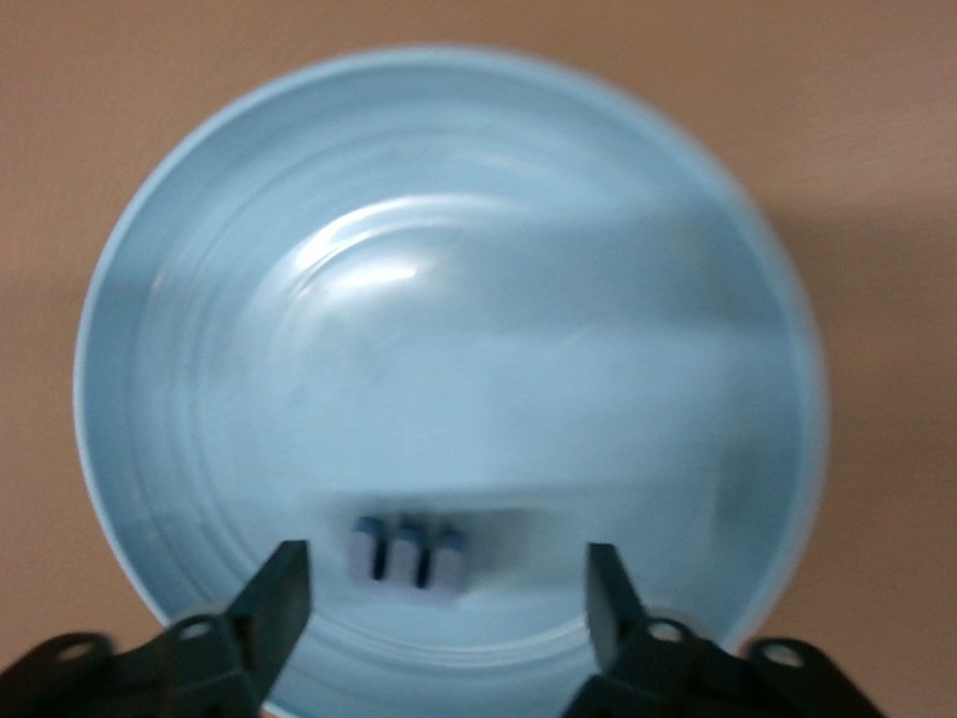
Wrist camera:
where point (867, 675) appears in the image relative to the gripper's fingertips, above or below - below
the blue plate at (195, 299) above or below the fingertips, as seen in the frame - above
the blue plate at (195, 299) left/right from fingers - left: 7.5 centimeters
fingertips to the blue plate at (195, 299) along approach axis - 1.3 centimeters
